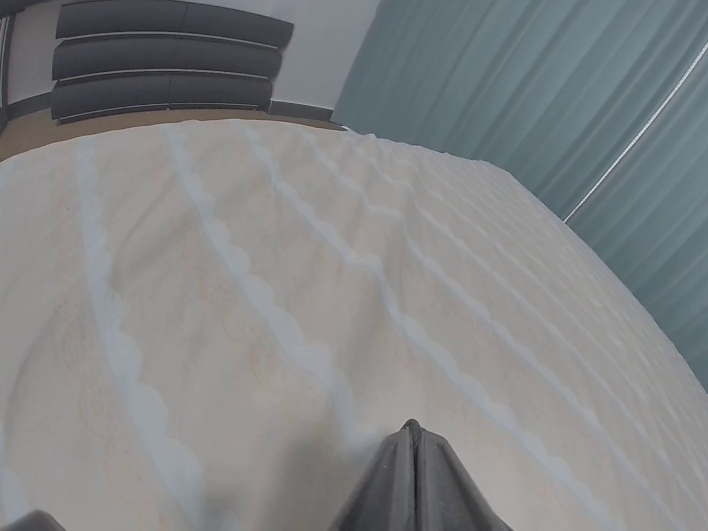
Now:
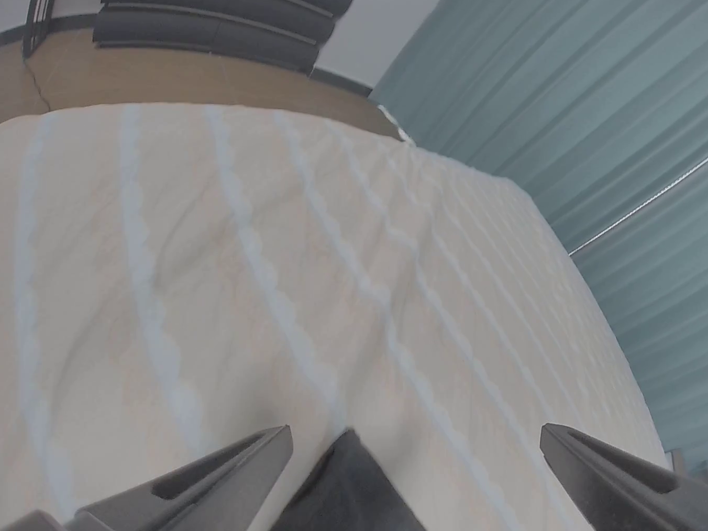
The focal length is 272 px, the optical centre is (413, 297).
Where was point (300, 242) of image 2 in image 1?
[271, 225]
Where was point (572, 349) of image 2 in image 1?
[593, 304]
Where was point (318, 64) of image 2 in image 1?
[274, 98]
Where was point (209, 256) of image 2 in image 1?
[170, 250]
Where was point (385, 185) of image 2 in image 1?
[357, 170]
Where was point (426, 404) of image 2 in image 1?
[451, 376]
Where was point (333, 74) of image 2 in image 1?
[291, 104]
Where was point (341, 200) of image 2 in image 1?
[312, 185]
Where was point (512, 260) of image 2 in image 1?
[508, 227]
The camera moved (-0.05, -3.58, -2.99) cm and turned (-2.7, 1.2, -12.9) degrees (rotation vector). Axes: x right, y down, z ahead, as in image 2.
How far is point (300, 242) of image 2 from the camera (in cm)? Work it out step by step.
Match in image 1: (271, 225)
Lens distortion: too large to triangulate
Depth: about 19.3 cm
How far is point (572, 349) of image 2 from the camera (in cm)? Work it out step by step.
Match in image 1: (593, 304)
Lens distortion: too large to triangulate
Depth: about 46.7 cm
